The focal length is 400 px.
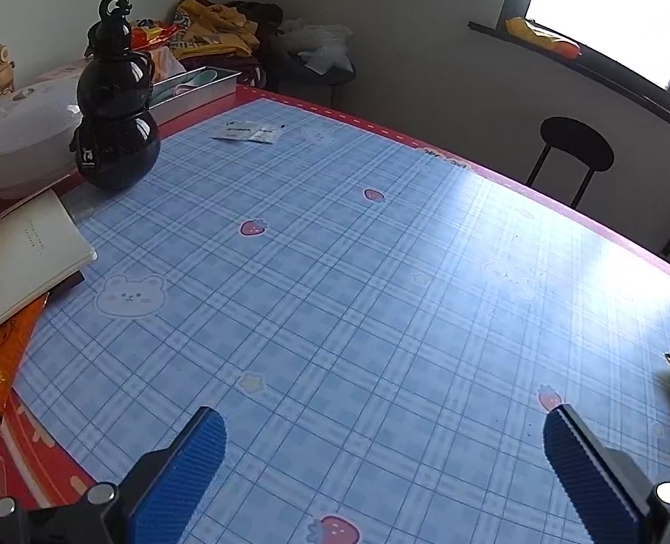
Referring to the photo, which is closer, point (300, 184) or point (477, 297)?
point (477, 297)

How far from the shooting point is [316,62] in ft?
3.332

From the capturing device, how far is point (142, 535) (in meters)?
0.060

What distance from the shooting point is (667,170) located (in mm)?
1032

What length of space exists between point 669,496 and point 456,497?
0.662ft

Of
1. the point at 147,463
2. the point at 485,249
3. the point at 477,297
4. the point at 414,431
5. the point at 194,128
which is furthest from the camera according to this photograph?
the point at 194,128

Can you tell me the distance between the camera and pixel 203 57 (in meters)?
0.799

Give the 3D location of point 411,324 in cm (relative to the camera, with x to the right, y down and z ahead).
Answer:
(6.5, 4.4, 33.2)

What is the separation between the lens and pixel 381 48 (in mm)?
1178

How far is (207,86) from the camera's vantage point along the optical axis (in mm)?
616

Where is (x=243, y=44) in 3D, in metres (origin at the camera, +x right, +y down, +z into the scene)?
(-0.249, -0.584, 0.892)

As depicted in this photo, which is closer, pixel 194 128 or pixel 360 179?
pixel 360 179

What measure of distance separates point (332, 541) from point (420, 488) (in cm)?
6.8

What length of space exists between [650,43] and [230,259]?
154.8 centimetres

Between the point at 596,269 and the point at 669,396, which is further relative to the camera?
the point at 596,269

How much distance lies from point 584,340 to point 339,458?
28.1 centimetres

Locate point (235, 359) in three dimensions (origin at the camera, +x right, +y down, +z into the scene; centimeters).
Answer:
(-7.4, 6.3, 28.2)

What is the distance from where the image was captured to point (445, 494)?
0.733ft

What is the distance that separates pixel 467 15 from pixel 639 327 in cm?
109.4

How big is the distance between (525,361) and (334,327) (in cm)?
17.1

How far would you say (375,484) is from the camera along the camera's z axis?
22.5 centimetres

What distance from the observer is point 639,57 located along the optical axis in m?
0.967

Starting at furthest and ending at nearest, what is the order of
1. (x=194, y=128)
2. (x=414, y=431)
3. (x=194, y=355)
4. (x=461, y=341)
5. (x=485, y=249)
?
(x=194, y=128)
(x=485, y=249)
(x=461, y=341)
(x=194, y=355)
(x=414, y=431)
